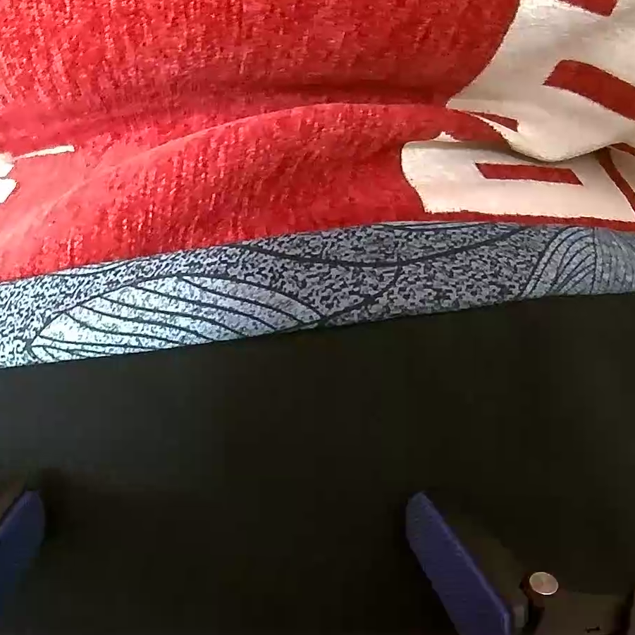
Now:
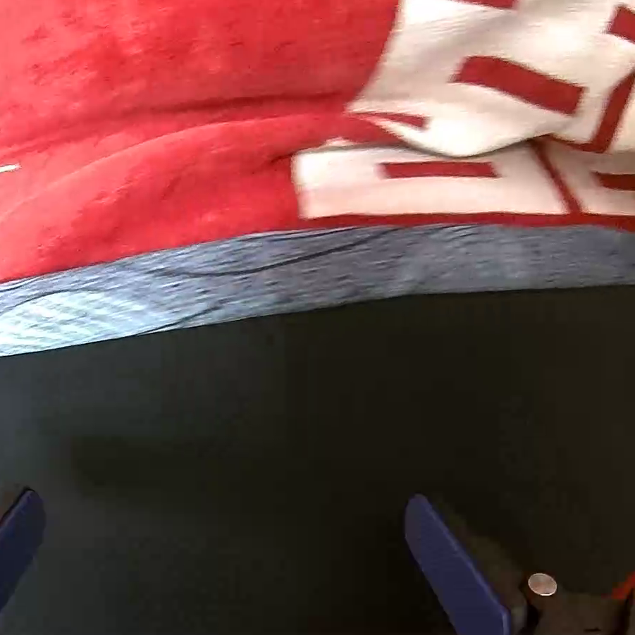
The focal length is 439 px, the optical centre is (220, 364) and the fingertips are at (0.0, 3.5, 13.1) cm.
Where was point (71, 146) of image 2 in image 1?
[147, 123]
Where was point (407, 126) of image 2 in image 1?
[503, 126]
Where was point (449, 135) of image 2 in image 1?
[540, 138]
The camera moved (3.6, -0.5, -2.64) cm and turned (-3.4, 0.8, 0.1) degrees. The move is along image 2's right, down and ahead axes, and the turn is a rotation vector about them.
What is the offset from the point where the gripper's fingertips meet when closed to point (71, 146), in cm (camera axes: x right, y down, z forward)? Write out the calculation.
Match in image 1: (147, 123)
Lens distortion: too large to triangulate
Estimated depth ≈ 16.0 cm
Right of the camera ≈ -6.3 cm
Down from the camera ≈ -9.2 cm
From the fingertips = (right, down, depth) - fingertips = (-6.3, -9.2, 16.0) - (0.0, 3.5, 13.1) = (-6.3, -12.7, 2.9) cm
Between the fingers? no
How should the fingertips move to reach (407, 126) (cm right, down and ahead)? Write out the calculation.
Match in image 1: (503, 126)
Lens distortion: too large to triangulate
Estimated depth ≈ 16.0 cm
Right of the camera ≈ 8.2 cm
Down from the camera ≈ -10.5 cm
From the fingertips = (right, down, depth) - fingertips = (8.2, -10.5, 16.0) - (0.0, 3.5, 13.1) = (8.2, -14.0, 2.9) cm
Between the fingers? no
